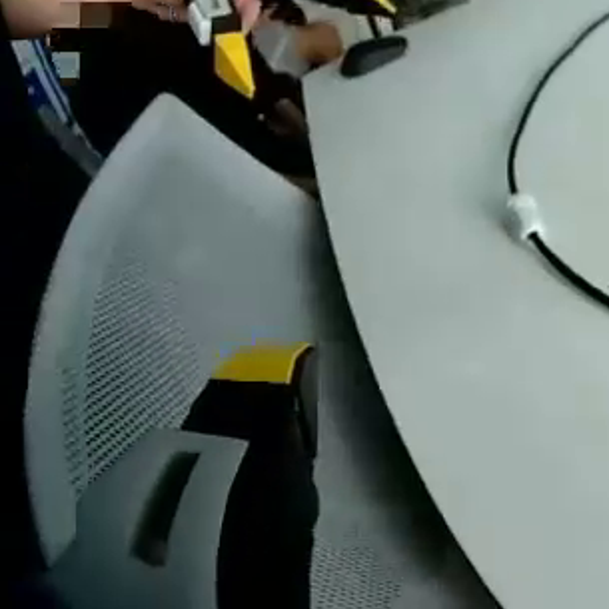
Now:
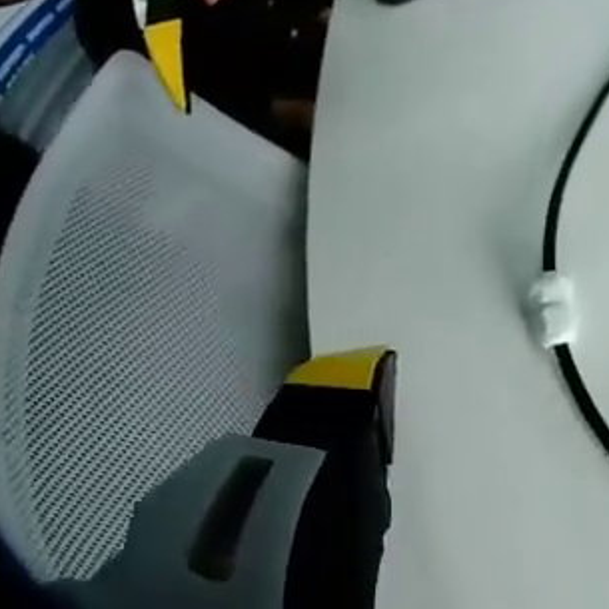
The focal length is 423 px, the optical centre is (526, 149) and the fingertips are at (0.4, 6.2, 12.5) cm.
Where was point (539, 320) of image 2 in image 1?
[516, 223]
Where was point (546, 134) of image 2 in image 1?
[493, 135]
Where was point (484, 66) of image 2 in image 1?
[439, 103]
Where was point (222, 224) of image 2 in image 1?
[257, 233]
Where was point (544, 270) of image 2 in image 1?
[511, 195]
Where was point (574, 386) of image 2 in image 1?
[546, 254]
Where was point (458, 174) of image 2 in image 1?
[437, 169]
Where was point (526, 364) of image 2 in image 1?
[509, 256]
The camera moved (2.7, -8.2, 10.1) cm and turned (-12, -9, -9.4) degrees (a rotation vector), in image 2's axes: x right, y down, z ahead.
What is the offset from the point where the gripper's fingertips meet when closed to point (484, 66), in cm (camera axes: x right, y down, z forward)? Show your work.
Match in image 1: (439, 103)
Lens distortion: small
Without the rotation = (439, 103) rotated by (12, 9, 9.4) degrees = (520, 3)
Parallax in y = 3 − 66 = -63 px
Pixels from centre = 3 − 149 = -146 px
Depth = (focal length × move down − pixels from centre × move ahead) ÷ parallax = (423 × (-8.2) − (-146) × 10.1) ÷ (-63) = (-3468.6 − (-1474.6)) ÷ (-63) = -1994 ÷ (-63) = 31.7 cm
Right of the camera = (x − centre x) × depth ÷ focal length = (484 − 526) × 31.7 ÷ 423 = -3.1 cm
Down from the camera = (y − centre y) × depth ÷ focal length = (66 − 149) × 31.7 ÷ 423 = -6.2 cm
Offset = (right, down, depth) − fingertips = (-3.1, -6.2, 31.7) − (0.4, 6.2, 12.5) = (-3.5, -12.4, 19.2) cm
Between the fingers? no
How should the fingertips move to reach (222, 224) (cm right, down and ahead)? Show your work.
Match in image 1: (257, 233)
Lens distortion: too large to triangulate
Depth by eye ≈ 22.9 cm
Right of the camera ≈ -20.5 cm
Down from the camera ≈ 5.0 cm
Offset = (right, down, depth) − fingertips = (-20.5, 5.0, 22.9) − (0.4, 6.2, 12.5) = (-20.9, -1.2, 10.4) cm
Between the fingers? no
